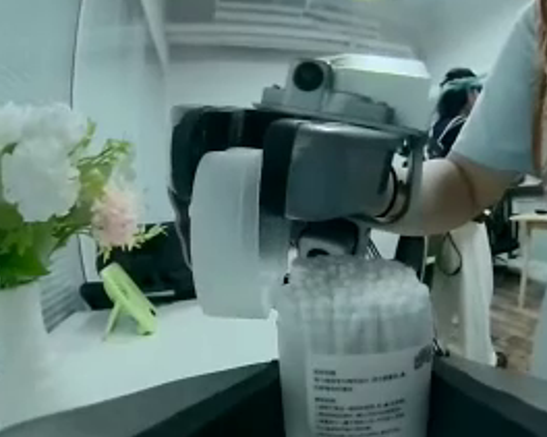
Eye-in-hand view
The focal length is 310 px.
Taking depth into account, the point at column 444, row 40 and the point at column 148, row 152 are 3.2m apart.
From where the picture was taken, the point at column 481, row 1 is about 2.2m away.
The picture puts the point at column 204, row 65 at a depth of 3.1m.
Seen from the camera, the point at column 444, row 40 lies at a depth of 2.8m.
